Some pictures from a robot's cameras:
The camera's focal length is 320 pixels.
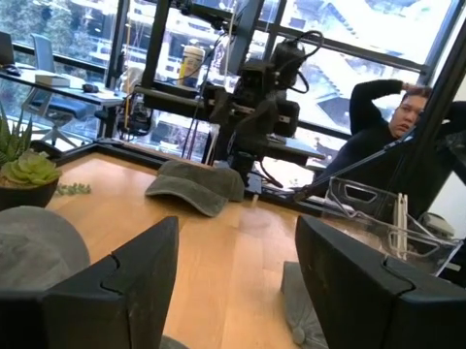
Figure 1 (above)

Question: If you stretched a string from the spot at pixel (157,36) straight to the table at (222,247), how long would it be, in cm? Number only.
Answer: 96

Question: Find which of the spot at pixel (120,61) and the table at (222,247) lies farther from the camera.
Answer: spot at pixel (120,61)

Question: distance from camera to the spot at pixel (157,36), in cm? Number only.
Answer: 116

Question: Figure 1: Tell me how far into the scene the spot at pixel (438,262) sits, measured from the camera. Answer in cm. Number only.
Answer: 55

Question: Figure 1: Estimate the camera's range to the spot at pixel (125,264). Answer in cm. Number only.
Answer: 7

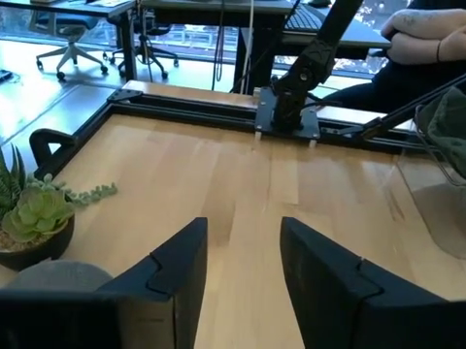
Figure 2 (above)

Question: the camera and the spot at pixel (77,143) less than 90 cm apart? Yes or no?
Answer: yes

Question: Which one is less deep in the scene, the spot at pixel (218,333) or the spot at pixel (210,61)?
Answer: spot at pixel (218,333)

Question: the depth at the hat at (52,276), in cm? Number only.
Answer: 30

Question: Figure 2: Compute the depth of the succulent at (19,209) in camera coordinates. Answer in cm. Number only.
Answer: 32

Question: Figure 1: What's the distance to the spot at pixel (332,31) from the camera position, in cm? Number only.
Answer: 328

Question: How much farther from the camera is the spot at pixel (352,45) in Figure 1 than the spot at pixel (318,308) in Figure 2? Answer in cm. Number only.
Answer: 323

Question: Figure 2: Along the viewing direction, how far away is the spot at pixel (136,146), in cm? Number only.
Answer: 57

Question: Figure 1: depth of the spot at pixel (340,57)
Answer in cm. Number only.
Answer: 335

